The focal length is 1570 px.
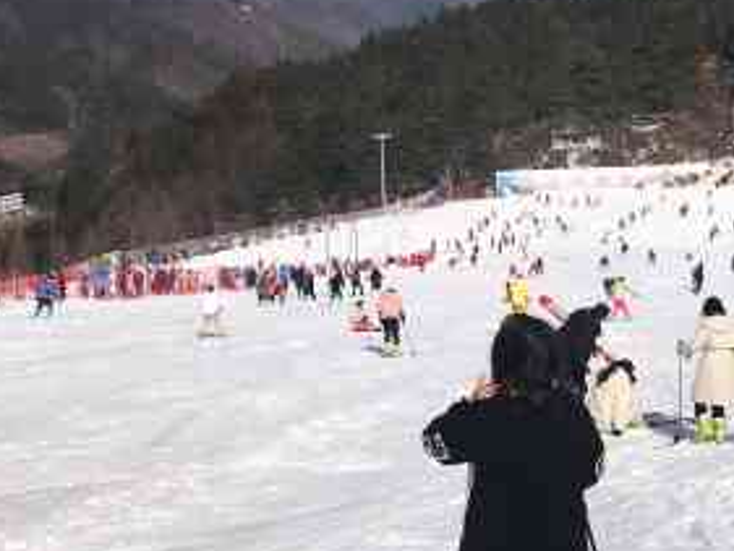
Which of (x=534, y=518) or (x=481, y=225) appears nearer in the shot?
(x=534, y=518)

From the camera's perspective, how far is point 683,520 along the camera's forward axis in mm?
9975

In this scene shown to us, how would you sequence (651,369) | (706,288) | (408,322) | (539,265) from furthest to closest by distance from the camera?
(539,265) > (706,288) > (408,322) > (651,369)

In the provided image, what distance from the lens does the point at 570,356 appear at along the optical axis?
11.2 metres

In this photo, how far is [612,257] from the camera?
6076cm

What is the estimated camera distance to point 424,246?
75.2 metres

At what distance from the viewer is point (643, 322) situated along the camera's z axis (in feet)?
104

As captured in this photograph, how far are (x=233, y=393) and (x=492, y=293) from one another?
26125mm

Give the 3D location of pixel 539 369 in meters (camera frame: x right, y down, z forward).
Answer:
(0.58, 0.31, 5.27)

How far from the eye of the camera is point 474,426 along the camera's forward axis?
5249 millimetres

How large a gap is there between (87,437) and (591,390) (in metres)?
5.07

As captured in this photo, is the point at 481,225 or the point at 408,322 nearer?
the point at 408,322

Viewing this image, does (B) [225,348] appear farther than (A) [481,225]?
No

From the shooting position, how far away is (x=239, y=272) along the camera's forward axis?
61.6 meters

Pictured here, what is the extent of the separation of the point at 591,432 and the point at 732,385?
29.6 feet

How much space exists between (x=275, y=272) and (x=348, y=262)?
19.1 metres

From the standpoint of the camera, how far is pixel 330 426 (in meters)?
17.1

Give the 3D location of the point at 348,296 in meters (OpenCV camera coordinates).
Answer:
(-0.50, 0.59, 45.57)

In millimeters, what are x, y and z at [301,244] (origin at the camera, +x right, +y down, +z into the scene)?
(-3258, -1611, 80292)

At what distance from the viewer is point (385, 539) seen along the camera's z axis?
1011 cm

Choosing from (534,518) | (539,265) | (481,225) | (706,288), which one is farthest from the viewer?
(481,225)

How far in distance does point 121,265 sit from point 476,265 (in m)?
20.9

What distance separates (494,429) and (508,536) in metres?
0.35
